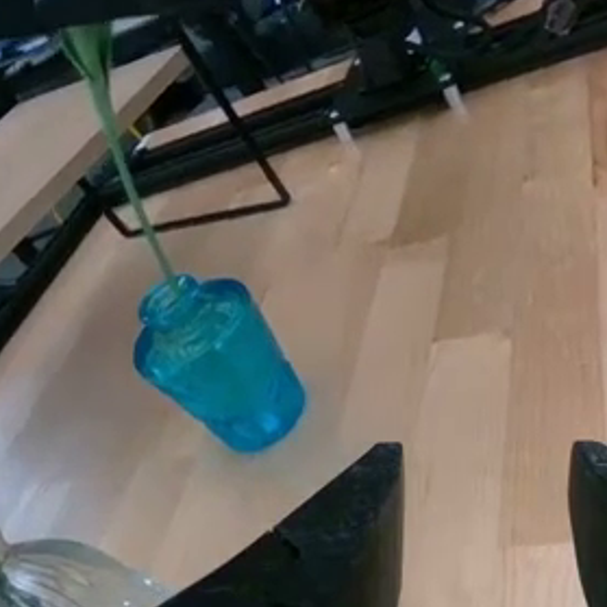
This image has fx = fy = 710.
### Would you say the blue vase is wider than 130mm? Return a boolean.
false

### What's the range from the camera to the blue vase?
351mm

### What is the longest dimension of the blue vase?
105mm

